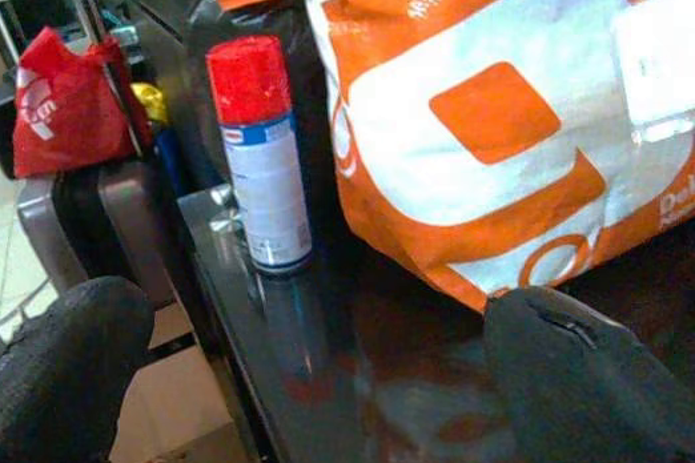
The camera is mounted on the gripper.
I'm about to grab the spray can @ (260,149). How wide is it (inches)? Roughly 2.3 in.
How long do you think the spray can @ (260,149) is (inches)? Roughly 7.9 in.
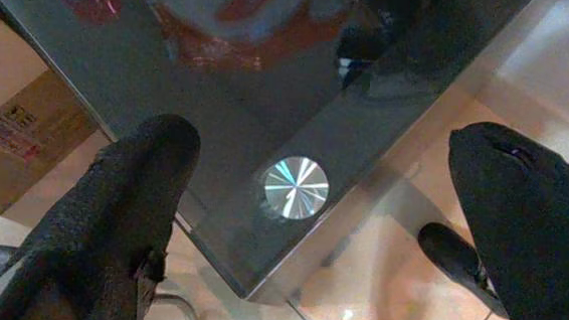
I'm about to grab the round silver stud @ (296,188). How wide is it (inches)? Roughly 1.2 in.
